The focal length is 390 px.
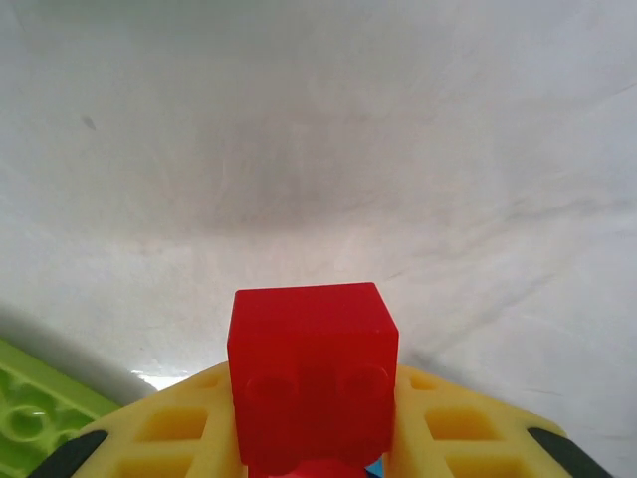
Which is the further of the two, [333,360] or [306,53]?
[306,53]

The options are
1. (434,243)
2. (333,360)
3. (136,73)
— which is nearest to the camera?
(333,360)

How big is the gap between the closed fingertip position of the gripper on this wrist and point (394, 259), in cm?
6.7

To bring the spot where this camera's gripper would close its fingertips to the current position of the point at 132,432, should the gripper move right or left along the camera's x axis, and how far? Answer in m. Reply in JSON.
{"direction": "left", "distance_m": 0.029}

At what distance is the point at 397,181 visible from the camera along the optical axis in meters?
0.14

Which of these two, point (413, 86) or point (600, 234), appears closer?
point (413, 86)

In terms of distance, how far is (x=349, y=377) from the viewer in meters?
0.07

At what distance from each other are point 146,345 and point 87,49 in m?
0.10

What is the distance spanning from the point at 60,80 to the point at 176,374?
0.342 feet

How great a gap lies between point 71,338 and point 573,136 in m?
0.20

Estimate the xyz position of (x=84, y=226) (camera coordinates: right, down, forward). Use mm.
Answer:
(-75, -4, 127)

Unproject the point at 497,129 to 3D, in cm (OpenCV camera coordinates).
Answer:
(6.7, -4.0, 14.1)

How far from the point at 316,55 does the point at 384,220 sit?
61 millimetres

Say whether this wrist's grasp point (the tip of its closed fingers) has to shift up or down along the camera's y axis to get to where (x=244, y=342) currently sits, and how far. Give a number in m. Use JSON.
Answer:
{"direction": "up", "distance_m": 0.019}

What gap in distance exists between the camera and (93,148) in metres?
0.12

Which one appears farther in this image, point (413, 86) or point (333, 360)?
point (413, 86)

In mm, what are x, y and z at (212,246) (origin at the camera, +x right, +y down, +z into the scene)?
(-34, 2, 134)

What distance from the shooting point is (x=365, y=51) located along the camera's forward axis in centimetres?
12.9

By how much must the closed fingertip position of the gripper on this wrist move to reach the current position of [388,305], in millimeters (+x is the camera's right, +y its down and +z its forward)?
(28, -10, 57)

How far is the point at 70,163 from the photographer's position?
122mm

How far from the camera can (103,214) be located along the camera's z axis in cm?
12.7

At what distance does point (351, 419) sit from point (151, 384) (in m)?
0.10

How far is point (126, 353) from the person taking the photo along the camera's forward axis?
138mm

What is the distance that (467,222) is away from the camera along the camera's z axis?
0.15 m

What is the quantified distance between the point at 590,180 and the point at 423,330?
88mm

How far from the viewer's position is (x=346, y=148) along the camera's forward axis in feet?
0.44

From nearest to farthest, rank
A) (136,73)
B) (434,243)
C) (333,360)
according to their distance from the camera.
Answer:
1. (333,360)
2. (136,73)
3. (434,243)
